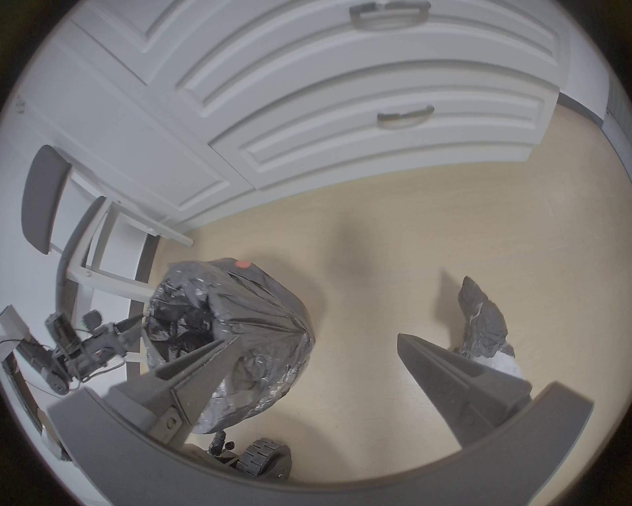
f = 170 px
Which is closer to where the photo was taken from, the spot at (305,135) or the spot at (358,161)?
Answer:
The spot at (305,135)
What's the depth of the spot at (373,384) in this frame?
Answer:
0.26 m
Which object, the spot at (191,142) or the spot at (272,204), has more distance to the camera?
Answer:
The spot at (272,204)
